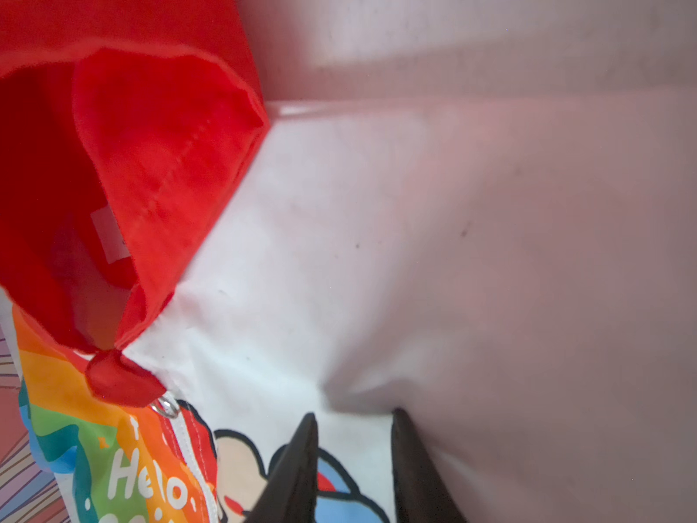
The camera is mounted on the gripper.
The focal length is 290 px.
how much further is the spot at pixel (219, 392) than the spot at pixel (389, 188) from the cam

Close to 0.066 m.

Which has more distance from the camera: the spot at pixel (43, 405) or the spot at pixel (444, 256)?

That's the spot at pixel (43, 405).

Looking at this photo, what's the depth of the spot at pixel (172, 354)?

Maybe 0.152 m.

ok so the spot at pixel (400, 335) and the spot at pixel (546, 212), which one is further away from the camera in this shot

The spot at pixel (400, 335), I'd say.

